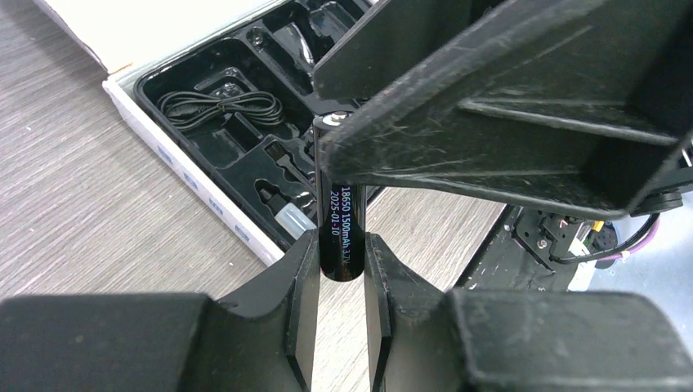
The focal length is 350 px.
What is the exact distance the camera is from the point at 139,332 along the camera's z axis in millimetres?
31

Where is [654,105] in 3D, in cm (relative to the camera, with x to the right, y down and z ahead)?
(7.5, -2.2, 8.4)

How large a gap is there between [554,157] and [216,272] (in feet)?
0.881

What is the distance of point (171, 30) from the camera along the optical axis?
0.283 m

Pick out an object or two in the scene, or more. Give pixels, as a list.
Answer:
- coiled cable [216,106]

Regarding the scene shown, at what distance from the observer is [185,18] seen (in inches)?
11.37

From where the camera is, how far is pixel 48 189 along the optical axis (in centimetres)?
27.4

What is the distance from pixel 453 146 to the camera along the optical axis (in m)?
0.090

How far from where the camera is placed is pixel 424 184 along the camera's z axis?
94 millimetres

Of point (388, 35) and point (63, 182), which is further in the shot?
point (63, 182)

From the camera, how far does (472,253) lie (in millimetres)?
385

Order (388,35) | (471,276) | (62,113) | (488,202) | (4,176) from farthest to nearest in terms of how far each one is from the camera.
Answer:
(488,202), (471,276), (62,113), (4,176), (388,35)

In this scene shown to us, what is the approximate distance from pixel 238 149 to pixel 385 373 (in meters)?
0.282

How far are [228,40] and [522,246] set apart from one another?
0.378 m

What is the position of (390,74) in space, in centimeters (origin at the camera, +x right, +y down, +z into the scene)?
(1.8, -4.9, 14.1)

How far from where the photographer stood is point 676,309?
1.478 feet

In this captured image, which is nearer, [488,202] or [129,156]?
[129,156]

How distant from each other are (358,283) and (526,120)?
267 millimetres
